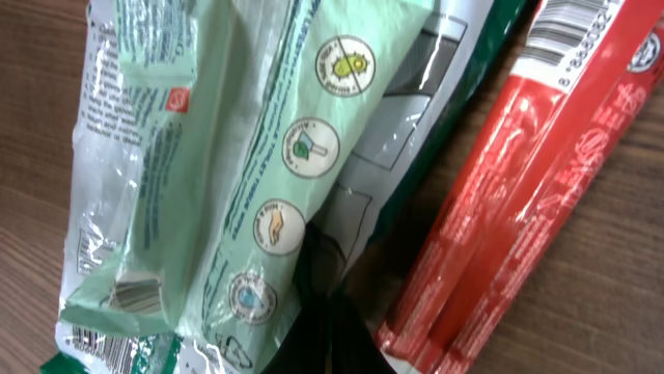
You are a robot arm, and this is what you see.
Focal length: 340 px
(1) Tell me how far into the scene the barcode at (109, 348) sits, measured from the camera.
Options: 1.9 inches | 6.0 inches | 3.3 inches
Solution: 6.0 inches
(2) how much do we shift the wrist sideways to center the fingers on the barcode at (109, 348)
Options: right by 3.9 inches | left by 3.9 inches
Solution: left by 3.9 inches
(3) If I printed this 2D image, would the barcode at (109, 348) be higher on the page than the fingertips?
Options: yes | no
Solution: no
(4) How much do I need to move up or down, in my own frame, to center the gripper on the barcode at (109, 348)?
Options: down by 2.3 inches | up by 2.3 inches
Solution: down by 2.3 inches
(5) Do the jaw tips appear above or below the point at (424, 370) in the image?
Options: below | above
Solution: above
